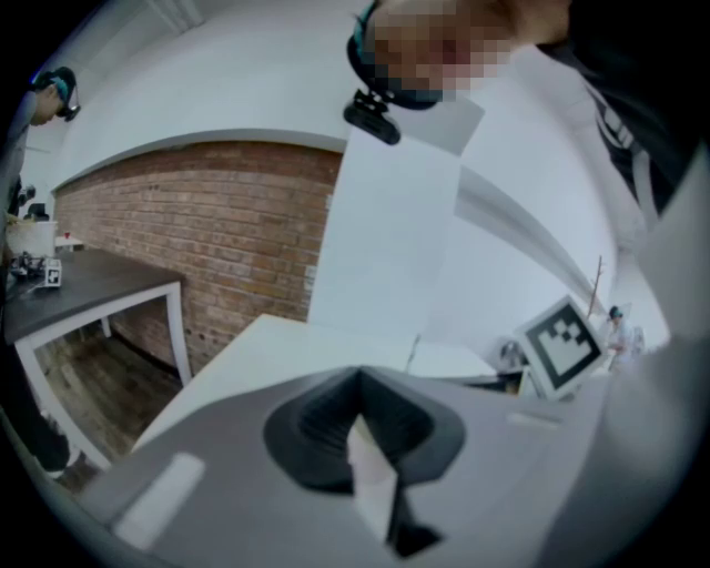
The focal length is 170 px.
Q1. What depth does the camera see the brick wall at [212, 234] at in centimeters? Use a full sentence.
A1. Measured from the camera, the brick wall at [212, 234] is 60.3 cm away.

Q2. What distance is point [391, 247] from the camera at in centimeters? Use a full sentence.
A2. Point [391, 247] lies at roughly 51.2 cm from the camera.

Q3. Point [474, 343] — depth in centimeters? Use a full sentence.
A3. The depth of point [474, 343] is 84.9 cm.

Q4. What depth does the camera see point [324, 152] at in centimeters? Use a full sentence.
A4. The distance between the lens and point [324, 152] is 59.3 cm.

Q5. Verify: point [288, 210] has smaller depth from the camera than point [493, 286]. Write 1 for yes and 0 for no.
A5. 1

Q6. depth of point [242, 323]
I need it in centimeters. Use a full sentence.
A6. The distance from the camera to point [242, 323] comes out to 69.6 cm.

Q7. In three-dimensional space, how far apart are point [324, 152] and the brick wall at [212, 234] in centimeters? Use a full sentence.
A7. Point [324, 152] and the brick wall at [212, 234] are 61.6 cm apart.

